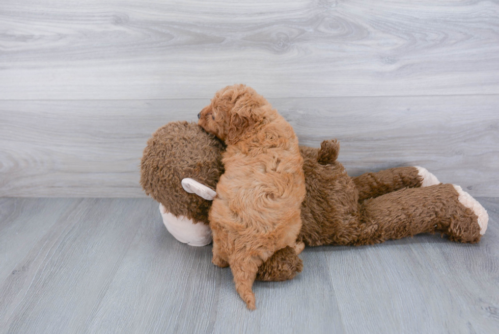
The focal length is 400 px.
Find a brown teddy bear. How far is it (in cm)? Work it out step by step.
Location: (321, 208)
Edge pixels: (140, 177), (487, 221)
Size in the image = √((487 - 140)² + (221 - 177)²) = 350 px
Real size ≈ 61.0 cm
Distance from the camera = focal length · real size / size in the image = 400 · 61.0 / 350 = 69.7 cm
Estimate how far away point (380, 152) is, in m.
0.82
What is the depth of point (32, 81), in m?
0.81
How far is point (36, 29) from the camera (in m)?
0.78
